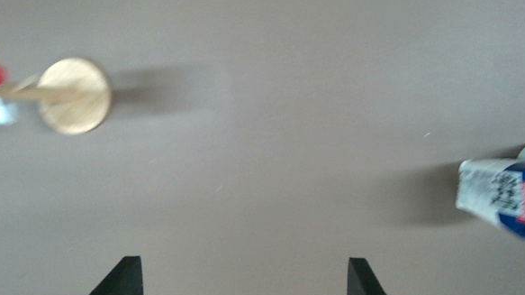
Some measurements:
<question>fingertips to the milk, forward component along the approach axis only? Reply in plain English.</question>
<answer>Roughly 259 mm.</answer>
<question>Which way is the milk from the gripper, left or right? Reply in plain English.</question>
<answer>Should be right.</answer>
